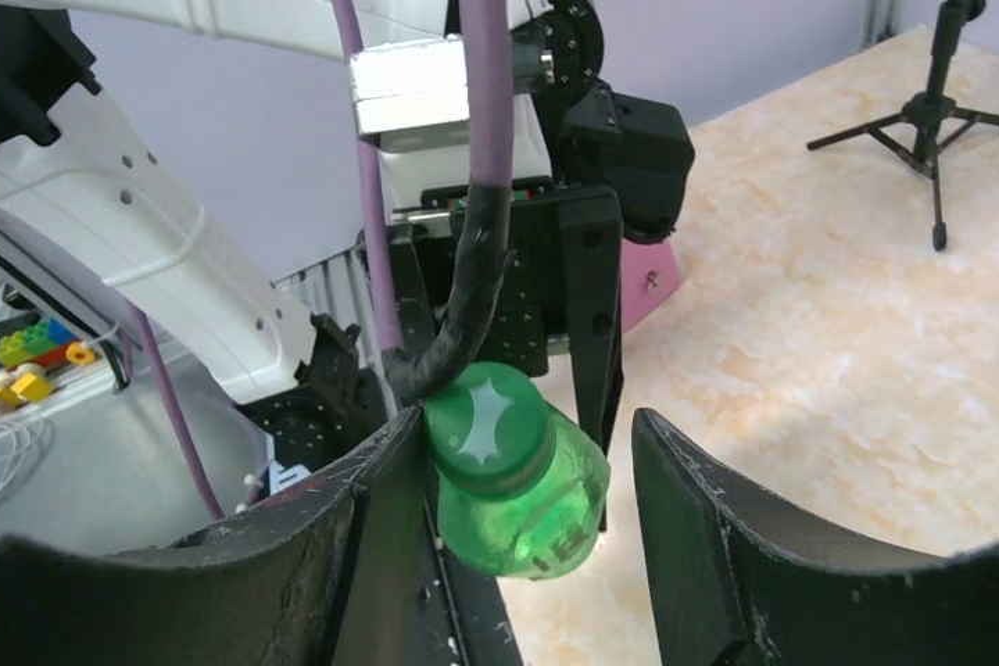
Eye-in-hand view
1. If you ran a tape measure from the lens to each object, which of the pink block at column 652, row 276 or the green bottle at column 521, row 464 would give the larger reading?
the pink block
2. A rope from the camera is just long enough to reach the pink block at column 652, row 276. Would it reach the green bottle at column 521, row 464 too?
yes
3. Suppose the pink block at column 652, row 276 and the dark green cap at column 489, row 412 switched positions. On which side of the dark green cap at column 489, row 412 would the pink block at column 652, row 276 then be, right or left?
left
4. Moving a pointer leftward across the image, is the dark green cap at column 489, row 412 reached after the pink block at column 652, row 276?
yes
